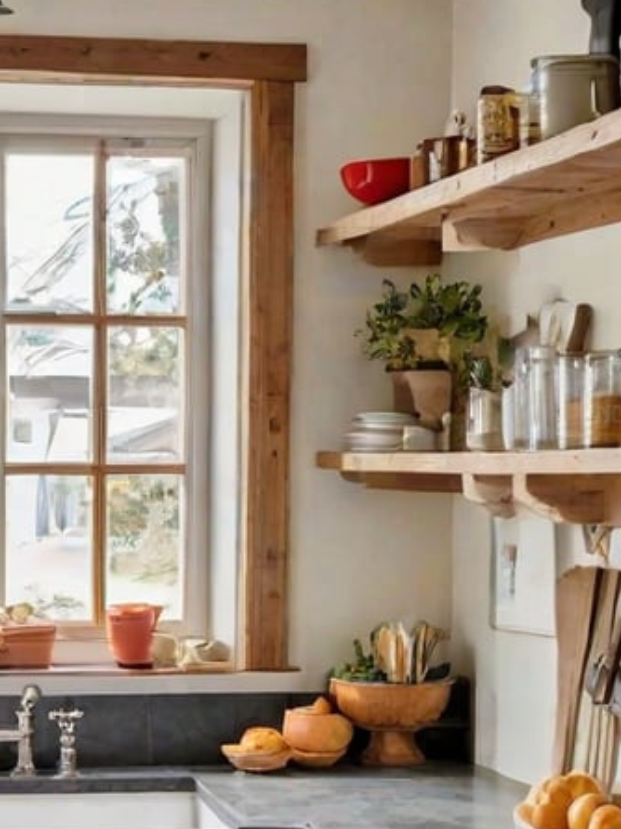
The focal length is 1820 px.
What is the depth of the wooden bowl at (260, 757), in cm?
352.0
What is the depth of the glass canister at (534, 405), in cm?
276.4
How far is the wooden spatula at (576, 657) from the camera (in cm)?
312.1
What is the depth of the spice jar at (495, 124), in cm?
278.5
